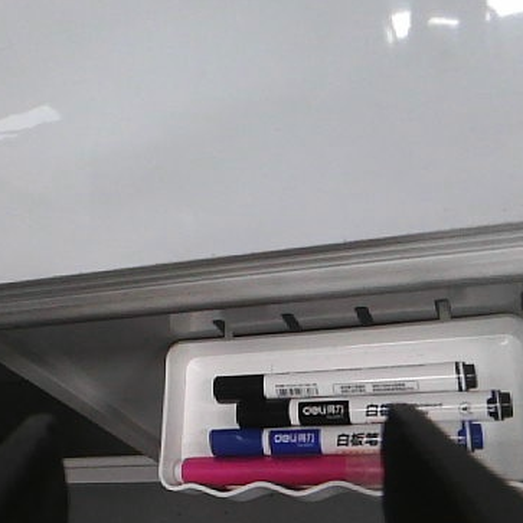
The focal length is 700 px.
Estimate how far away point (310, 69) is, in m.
0.225
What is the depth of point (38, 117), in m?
0.259
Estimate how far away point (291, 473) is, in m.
0.381
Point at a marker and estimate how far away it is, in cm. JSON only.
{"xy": [438, 378], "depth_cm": 36.9}
